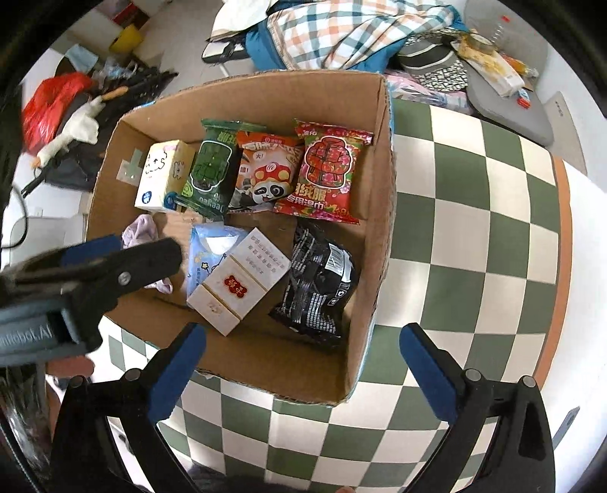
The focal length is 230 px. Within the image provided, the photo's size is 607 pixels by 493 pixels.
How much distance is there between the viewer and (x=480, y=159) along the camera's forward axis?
0.694 feet

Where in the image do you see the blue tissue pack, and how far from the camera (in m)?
(207,258), 0.249 m

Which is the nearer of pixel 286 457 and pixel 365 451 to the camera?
pixel 365 451

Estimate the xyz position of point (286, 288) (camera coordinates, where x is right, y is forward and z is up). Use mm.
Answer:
(-14, 228, -30)

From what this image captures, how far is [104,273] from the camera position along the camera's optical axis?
69 mm

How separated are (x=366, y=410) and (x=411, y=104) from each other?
396 mm

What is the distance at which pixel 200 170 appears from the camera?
0.23 metres

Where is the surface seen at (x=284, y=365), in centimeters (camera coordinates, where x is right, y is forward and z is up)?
(-1.5, 18.6, -9.2)

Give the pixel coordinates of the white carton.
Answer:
[239,286]

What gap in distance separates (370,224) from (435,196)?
0.326ft

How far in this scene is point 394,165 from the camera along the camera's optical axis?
0.13 meters

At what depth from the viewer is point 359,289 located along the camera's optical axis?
0.697 ft

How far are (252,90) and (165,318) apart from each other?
259 mm

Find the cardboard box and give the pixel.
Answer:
[379,235]

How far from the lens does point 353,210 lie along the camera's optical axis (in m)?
0.24

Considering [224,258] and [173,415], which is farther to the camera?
[173,415]

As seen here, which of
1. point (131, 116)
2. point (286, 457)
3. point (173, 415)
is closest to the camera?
point (131, 116)

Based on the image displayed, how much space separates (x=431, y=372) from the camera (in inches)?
2.95

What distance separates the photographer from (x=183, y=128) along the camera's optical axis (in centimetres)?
24.7

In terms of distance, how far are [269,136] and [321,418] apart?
34.4 cm

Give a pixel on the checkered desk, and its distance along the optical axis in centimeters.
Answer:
(474, 246), 21.7 centimeters

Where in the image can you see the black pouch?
(319, 288)
